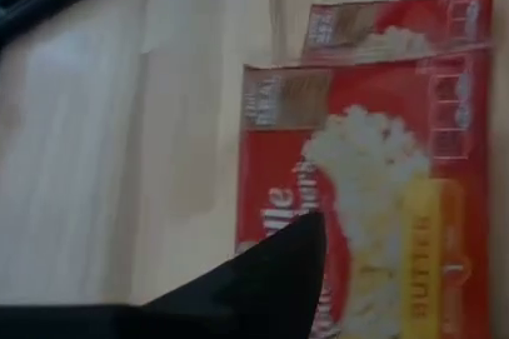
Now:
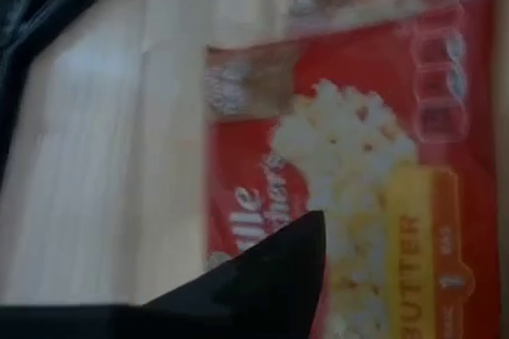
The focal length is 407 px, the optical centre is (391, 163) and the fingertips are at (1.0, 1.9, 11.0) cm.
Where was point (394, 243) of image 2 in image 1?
[408, 237]
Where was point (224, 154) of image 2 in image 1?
[256, 158]
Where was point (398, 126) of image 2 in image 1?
[415, 146]
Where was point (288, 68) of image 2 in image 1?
[321, 91]
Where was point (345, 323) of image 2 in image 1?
[364, 301]
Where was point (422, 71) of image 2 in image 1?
[435, 104]
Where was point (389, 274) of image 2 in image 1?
[403, 261]
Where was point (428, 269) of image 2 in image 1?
[435, 258]
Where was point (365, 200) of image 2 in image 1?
[386, 203]
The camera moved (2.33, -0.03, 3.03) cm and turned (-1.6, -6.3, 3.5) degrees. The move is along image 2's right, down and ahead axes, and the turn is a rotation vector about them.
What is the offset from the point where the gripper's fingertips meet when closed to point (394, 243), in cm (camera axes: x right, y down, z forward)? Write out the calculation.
Same point in image 1: (408, 237)
Lens distortion: small
Corrected for the turn = (408, 237) rotated by (1.6, 6.3, -3.5) degrees = (457, 224)
Parallax in x = 457 - 394 = 63 px
Pixels from centre = 457 - 391 = 66 px
Depth = (focal length × move right - pixels from centre × move ahead) / parallax = (407 × 2.33 - 66 × 3.03) / 63 = (948.31 - 199.98) / 63 = 748.33 / 63 = 11.9 cm
Right of the camera = (x - centre x) × depth / focal length = (394 - 391) × 11.9 / 407 = 0.1 cm
Down from the camera = (y - centre y) × depth / focal length = (243 - 163) × 11.9 / 407 = 2.3 cm
From the fingertips = (right, down, depth) - fingertips = (0.1, 2.3, 11.9) - (1.0, 1.9, 11.0) = (-0.9, 0.4, 0.9) cm
Between the fingers? maybe
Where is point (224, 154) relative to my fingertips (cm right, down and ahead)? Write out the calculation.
Same point in image 1: (256, 158)
Lens distortion: small
Corrected for the turn = (256, 158) rotated by (1.6, 6.3, -3.5) degrees = (304, 154)
Parallax in x = 304 - 224 = 80 px
Pixels from centre = 304 - 391 = -87 px
Depth = (focal length × move right - pixels from centre × move ahead) / parallax = (407 × 2.33 - (-87) × 3.03) / 80 = (948.31 - (-263.61)) / 80 = 1211.92 / 80 = 15.1 cm
Right of the camera = (x - centre x) × depth / focal length = (224 - 391) × 15.1 / 407 = -6.2 cm
Down from the camera = (y - centre y) × depth / focal length = (154 - 163) × 15.1 / 407 = -0.3 cm
From the fingertips = (right, down, depth) - fingertips = (-6.2, -0.3, 15.1) - (1.0, 1.9, 11.0) = (-7.2, -2.2, 4.1) cm
Between the fingers? no
